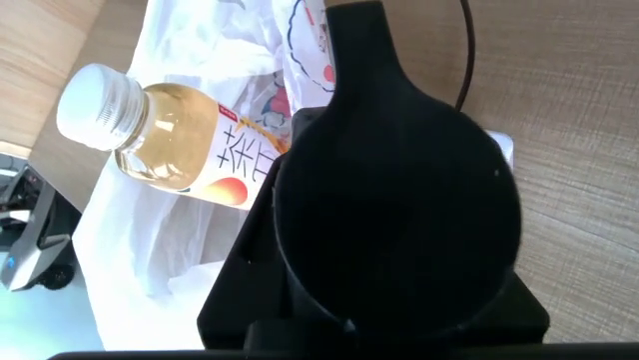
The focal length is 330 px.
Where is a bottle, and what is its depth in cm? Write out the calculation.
Location: (190, 148)
Opposite edges: (139, 180), (193, 89)
Span in pixels = √((193 − 139)² + (180 − 89)²) = 106 px
True span ≈ 6.1 cm
Depth = focal length × true span ÷ span in pixels = 330 × 6.1 ÷ 106 = 19.0 cm
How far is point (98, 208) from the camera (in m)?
0.315
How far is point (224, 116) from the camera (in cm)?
19.8
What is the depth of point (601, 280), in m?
0.188
